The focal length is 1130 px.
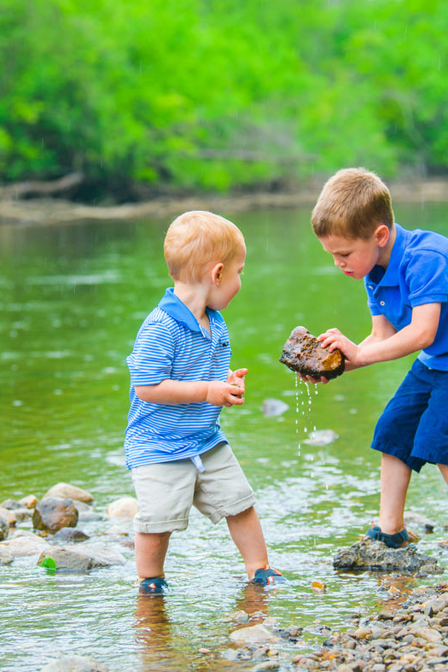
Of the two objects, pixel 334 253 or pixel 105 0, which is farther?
pixel 105 0

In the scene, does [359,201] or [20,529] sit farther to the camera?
[20,529]

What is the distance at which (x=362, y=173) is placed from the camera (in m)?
4.36

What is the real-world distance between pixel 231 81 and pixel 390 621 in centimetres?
3510

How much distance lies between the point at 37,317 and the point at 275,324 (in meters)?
2.83

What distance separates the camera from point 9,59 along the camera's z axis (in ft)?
99.7

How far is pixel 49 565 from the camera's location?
4.67m

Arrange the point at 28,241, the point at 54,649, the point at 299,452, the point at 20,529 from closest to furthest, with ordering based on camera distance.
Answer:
the point at 54,649 < the point at 20,529 < the point at 299,452 < the point at 28,241

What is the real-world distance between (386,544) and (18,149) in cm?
2760

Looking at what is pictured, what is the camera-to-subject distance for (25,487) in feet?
19.6

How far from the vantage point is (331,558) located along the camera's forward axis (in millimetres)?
4682

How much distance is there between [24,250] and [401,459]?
1688cm

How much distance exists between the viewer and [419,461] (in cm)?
472

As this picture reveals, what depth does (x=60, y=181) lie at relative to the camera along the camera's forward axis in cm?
3143

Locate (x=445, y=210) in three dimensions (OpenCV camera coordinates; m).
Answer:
(5.92, -3.36, 30.24)

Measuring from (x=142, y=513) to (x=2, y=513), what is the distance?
51.0 inches

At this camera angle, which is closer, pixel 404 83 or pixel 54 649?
pixel 54 649

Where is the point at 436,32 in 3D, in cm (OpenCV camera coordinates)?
(878, -1255, 4649)

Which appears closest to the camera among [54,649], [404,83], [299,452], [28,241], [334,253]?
[54,649]

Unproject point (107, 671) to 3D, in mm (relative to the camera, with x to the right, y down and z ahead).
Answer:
(-351, 1015, 3445)

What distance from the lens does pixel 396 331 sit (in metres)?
4.66

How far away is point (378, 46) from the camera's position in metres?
46.0

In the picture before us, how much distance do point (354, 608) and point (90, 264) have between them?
14615mm
